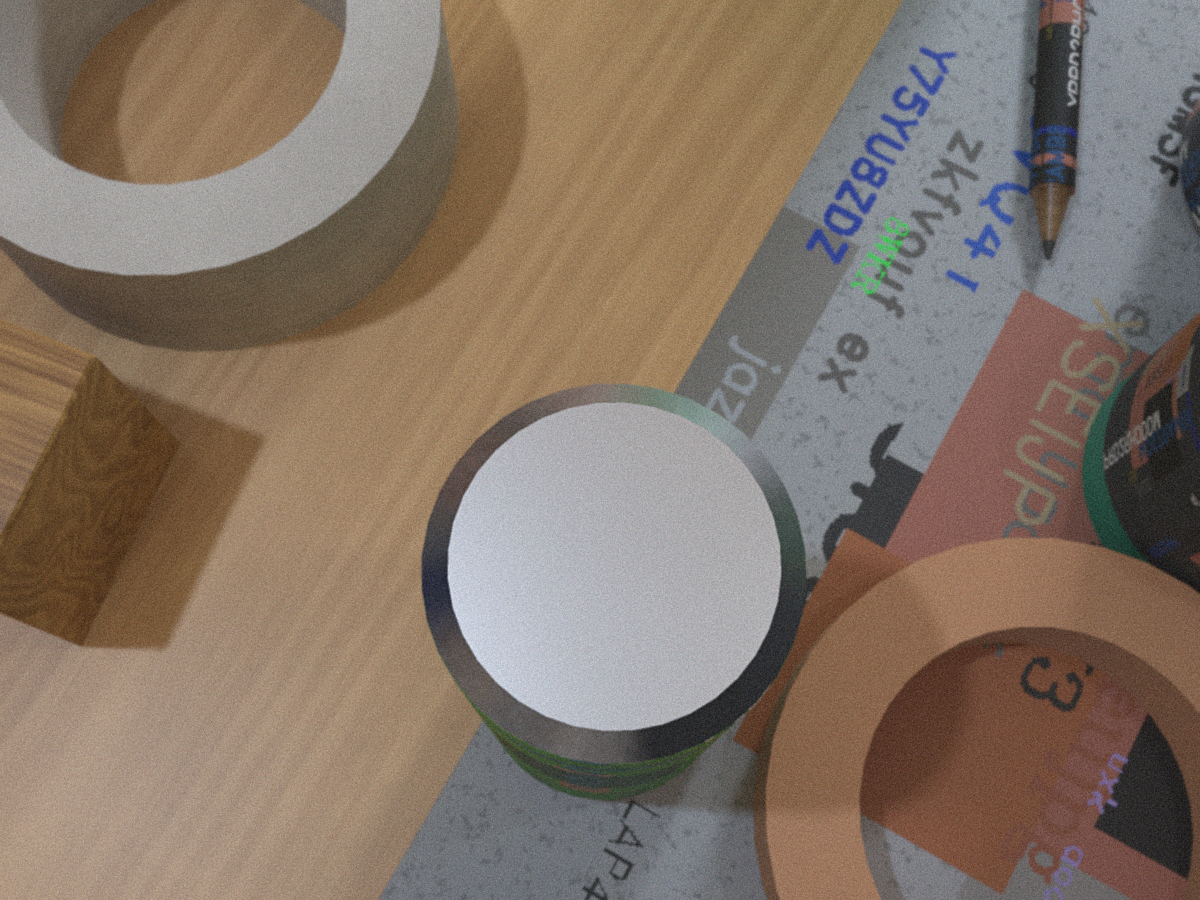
Operator: I need to know: is pixel (x=29, y=851) nearer the camera than the can at (x=612, y=584) is? (yes/no)
Robot: no
Operator: Depth of pixel (x=140, y=214) from the viewer, in centimetres?
Robot: About 31.1cm.
Operator: How distant is pixel (x=283, y=167) from the can at (x=612, y=584), in centimetres?
Robot: Best guess: 14.9cm.
Operator: What's the depth of pixel (x=219, y=212) in this frame, in centimetres?
Robot: Pixel (x=219, y=212) sits about 31.1cm away.
Operator: hey which is further back, pixel (x=621, y=753) or pixel (x=707, y=756)
Robot: The farther one is pixel (x=707, y=756).
